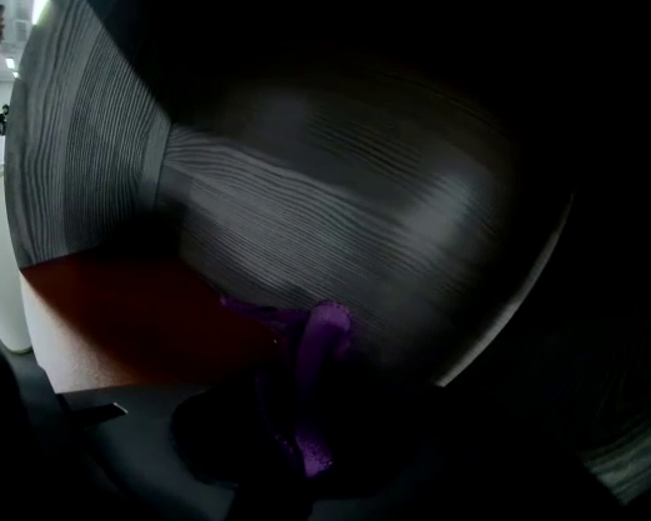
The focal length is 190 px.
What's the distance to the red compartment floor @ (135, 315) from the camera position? 8.2 cm
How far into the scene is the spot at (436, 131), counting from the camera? 8.4 cm
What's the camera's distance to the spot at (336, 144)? 9.7 cm
